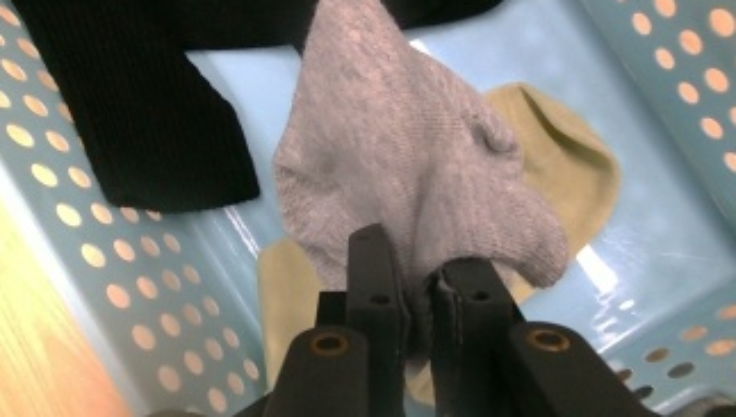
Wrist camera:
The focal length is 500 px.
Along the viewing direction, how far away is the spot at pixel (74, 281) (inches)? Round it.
5 in.
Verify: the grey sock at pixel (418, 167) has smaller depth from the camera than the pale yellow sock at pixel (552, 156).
Yes.
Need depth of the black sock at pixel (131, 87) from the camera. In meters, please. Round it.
0.20 m.
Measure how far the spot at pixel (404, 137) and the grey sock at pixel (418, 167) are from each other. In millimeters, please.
7 mm.
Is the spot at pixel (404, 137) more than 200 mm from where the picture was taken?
No.
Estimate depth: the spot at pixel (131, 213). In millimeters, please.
184 mm.
